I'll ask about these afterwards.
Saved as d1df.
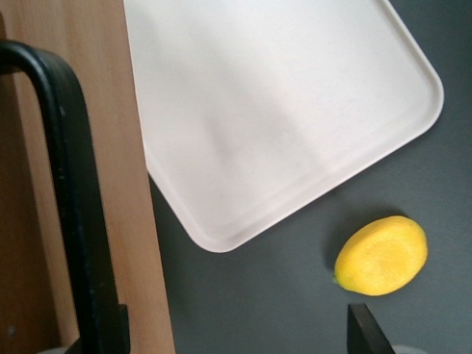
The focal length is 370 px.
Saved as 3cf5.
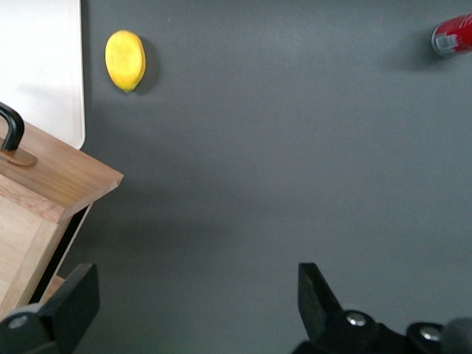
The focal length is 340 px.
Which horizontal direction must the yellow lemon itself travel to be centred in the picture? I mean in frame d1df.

left

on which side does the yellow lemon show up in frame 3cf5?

left

